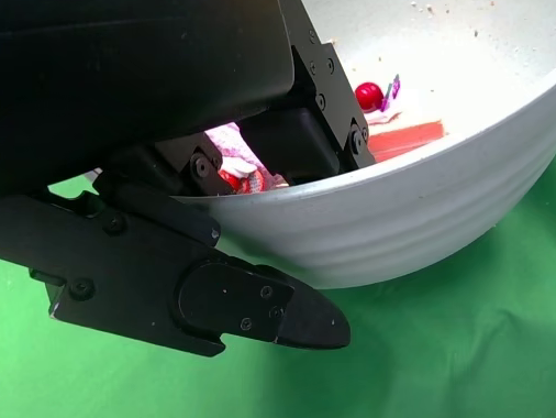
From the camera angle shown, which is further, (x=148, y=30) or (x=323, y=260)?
(x=323, y=260)

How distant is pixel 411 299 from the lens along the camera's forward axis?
17.3 cm

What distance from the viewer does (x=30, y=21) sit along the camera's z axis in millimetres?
63

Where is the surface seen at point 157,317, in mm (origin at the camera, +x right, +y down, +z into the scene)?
(-28, 25, 102)

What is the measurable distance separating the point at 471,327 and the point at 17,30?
0.527 feet

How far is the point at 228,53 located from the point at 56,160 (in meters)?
0.04

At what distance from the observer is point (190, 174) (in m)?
0.14

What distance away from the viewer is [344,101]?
151 mm

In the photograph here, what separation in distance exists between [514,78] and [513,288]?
99 millimetres

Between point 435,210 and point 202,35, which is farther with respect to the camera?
point 435,210

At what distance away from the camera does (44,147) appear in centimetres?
6.9

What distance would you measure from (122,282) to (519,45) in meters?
0.20

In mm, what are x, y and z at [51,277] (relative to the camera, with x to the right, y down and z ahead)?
(-47, 14, 91)

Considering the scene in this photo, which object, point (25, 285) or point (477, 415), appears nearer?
point (477, 415)

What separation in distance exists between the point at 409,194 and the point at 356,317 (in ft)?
0.26

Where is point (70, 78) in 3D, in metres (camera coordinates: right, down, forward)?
(-0.031, -0.020, 0.067)

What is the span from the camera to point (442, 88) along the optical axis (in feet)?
0.75

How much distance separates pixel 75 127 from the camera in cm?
7.0

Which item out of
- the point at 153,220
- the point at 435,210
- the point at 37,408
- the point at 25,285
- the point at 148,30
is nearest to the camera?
the point at 148,30

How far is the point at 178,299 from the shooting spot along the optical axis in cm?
10.2

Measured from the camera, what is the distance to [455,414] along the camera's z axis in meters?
0.14

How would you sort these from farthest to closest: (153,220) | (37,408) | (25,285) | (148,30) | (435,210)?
(25,285) → (37,408) → (435,210) → (153,220) → (148,30)
